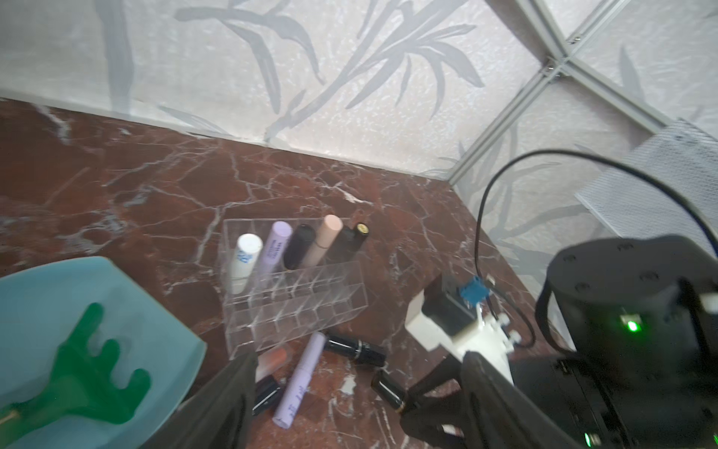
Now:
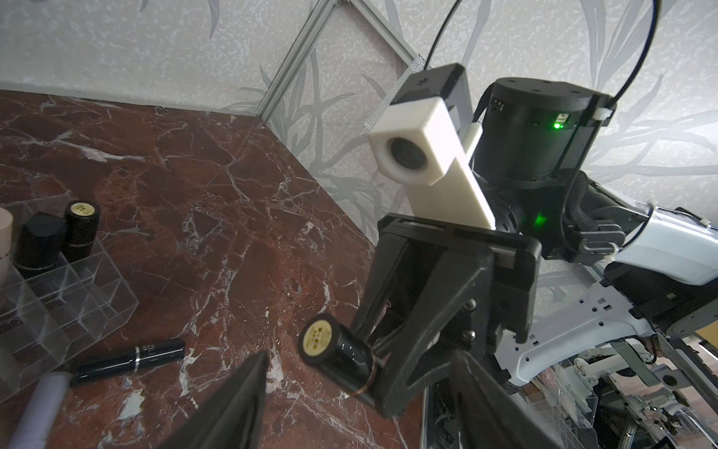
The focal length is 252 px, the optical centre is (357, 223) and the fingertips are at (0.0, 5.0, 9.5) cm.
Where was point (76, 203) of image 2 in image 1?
[359, 224]
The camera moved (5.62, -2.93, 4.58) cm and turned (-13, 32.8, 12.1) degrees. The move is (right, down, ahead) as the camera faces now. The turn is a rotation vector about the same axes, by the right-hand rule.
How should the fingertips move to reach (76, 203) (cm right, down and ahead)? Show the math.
Match in image 1: (359, 224)
Lens distortion: small
With the camera's turn undone = (359, 224) rotated by (13, -32.8, -12.1) degrees = (189, 177)
Parallax in x = 189 − 76 = 113 px
Pixels from centre = 189 − 357 = -168 px
Depth = (focal length × move right − pixels from centre × move ahead) / parallax = (252 × 5.62 − (-168) × 4.58) / 113 = (1416.24 − (-769.44)) / 113 = 2185.68 / 113 = 19.3 cm
Right of the camera ≈ -21.7 cm
Down from the camera ≈ -1.4 cm
Offset = (right, down, depth) − fingertips = (-21.7, -1.4, 19.3) − (0.0, 5.0, 9.5) = (-21.7, -6.4, 9.8) cm
Is that point where the fingertips would close? no
